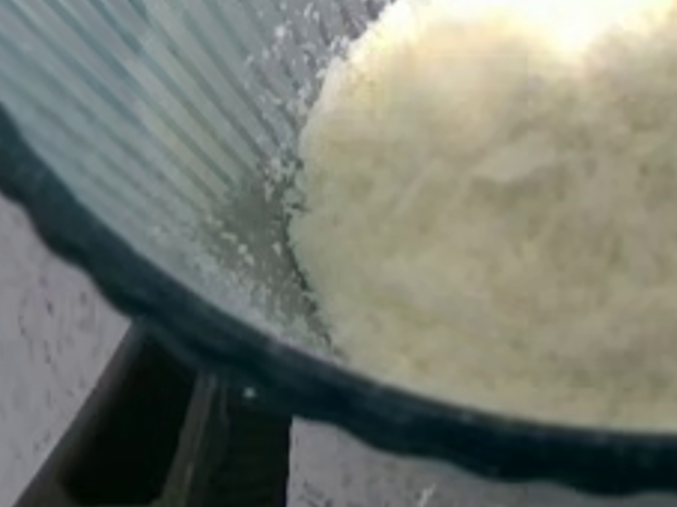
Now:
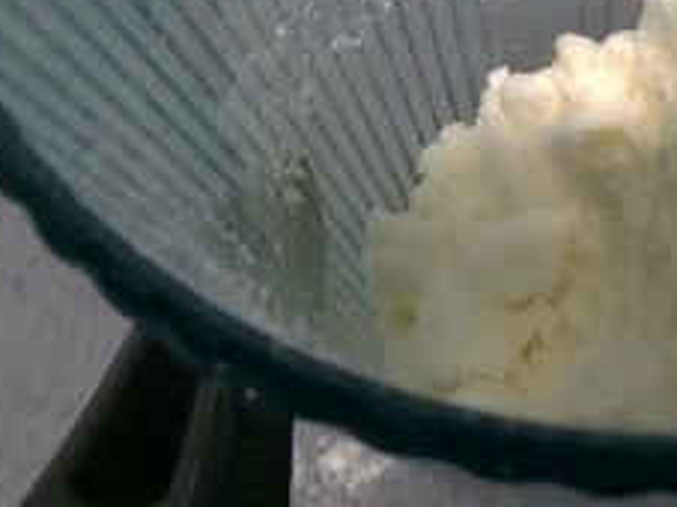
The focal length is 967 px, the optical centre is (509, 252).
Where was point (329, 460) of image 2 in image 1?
out of view
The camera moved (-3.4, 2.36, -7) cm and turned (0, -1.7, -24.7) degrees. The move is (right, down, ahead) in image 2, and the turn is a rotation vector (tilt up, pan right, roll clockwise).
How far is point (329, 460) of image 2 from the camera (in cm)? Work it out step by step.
In image 1: out of view, so can't triangulate
Depth by eye ~ 30.8 cm
